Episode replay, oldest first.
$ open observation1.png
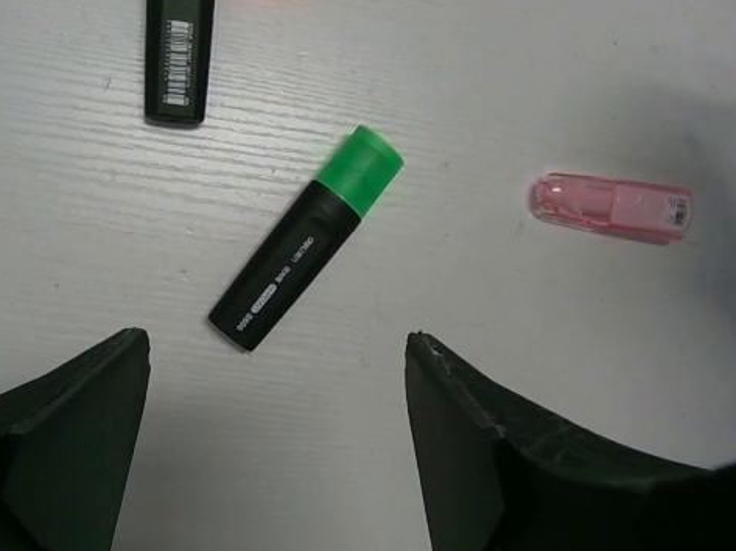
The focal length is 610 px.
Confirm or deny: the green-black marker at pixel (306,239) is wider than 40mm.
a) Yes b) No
b
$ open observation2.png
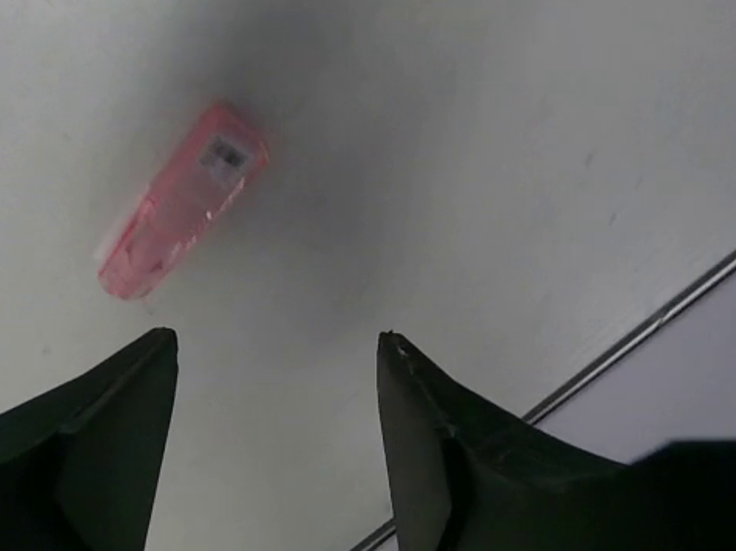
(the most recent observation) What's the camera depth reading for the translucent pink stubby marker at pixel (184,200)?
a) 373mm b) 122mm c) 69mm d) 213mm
d
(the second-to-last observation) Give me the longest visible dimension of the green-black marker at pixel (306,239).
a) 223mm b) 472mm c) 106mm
c
